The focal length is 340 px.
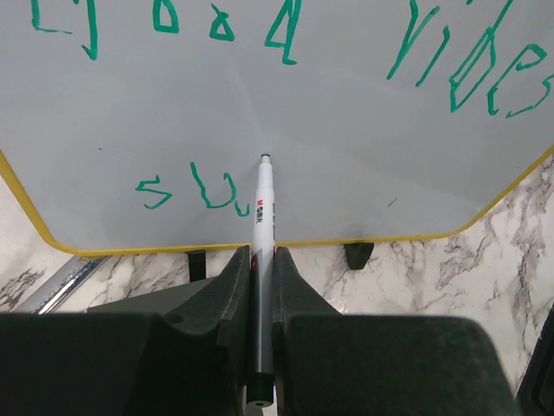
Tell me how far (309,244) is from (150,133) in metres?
0.182

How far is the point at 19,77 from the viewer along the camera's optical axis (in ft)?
0.447

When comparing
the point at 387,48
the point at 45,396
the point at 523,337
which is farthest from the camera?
the point at 523,337

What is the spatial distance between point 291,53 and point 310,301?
111 mm

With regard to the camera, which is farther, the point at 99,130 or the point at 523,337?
the point at 523,337

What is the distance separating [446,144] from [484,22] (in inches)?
3.03

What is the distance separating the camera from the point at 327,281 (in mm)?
304

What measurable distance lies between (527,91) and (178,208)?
222mm

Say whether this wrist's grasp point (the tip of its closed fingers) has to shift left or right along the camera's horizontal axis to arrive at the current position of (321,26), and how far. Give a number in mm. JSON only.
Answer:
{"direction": "right", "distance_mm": 24}

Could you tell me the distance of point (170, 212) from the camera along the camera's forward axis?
22.5cm

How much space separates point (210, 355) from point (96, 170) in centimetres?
16.7

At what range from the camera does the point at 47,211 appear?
20.3 centimetres

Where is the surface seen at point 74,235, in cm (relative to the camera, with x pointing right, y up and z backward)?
(-13.9, -1.5, -22.7)

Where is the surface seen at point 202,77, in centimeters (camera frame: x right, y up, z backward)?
(-3.4, 6.0, -15.1)

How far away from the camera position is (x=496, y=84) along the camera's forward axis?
18.4 cm

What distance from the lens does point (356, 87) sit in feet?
0.556

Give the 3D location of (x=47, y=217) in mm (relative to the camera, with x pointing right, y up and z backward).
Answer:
(-144, -3, -207)

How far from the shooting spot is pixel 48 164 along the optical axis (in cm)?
17.4

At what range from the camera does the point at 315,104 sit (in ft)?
0.569

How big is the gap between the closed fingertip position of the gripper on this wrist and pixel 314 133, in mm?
79

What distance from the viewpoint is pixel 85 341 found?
0.109 feet

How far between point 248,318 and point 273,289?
0.011 meters

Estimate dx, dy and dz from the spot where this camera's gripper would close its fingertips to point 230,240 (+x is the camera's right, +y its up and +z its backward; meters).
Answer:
(-0.032, -0.003, -0.116)

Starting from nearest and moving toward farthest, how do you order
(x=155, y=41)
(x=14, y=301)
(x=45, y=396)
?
1. (x=45, y=396)
2. (x=155, y=41)
3. (x=14, y=301)

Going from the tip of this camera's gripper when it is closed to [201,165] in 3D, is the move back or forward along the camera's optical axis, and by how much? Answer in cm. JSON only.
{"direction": "forward", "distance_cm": 4.6}

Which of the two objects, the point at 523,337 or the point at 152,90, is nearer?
the point at 152,90
